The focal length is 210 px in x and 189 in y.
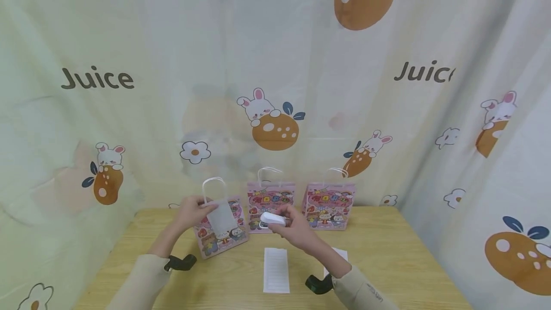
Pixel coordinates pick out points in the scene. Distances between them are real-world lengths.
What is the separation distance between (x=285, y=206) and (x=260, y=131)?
241 millimetres

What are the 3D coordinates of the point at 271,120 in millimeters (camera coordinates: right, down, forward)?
(14, -107, 584)

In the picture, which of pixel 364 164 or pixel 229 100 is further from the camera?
pixel 364 164

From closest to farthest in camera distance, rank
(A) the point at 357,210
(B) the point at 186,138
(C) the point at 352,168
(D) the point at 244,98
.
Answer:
(D) the point at 244,98 → (B) the point at 186,138 → (C) the point at 352,168 → (A) the point at 357,210

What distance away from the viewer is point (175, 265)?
1.506ft

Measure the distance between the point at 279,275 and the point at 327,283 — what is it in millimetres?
224

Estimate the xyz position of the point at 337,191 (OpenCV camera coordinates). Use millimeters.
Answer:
(218, 124, 654)

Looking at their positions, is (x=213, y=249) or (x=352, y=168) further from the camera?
(x=352, y=168)

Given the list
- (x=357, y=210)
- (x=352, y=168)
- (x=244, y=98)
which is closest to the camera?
(x=244, y=98)

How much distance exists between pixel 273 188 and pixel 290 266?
25.4 centimetres

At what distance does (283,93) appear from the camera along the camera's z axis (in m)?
0.536

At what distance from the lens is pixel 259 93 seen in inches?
21.13

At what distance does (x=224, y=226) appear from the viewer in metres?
0.635

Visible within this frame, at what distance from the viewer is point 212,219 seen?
61.0 centimetres

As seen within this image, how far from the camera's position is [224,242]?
66.0 centimetres

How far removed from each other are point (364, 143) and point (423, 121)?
18.6 cm

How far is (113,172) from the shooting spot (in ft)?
2.182

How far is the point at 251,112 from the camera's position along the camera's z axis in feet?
1.865

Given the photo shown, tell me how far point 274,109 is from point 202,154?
273mm

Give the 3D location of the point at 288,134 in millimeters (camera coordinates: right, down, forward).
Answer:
(65, -66, 609)

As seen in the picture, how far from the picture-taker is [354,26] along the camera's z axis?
0.472 m

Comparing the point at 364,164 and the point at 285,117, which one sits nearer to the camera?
the point at 285,117

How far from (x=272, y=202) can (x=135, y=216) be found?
1.725 feet
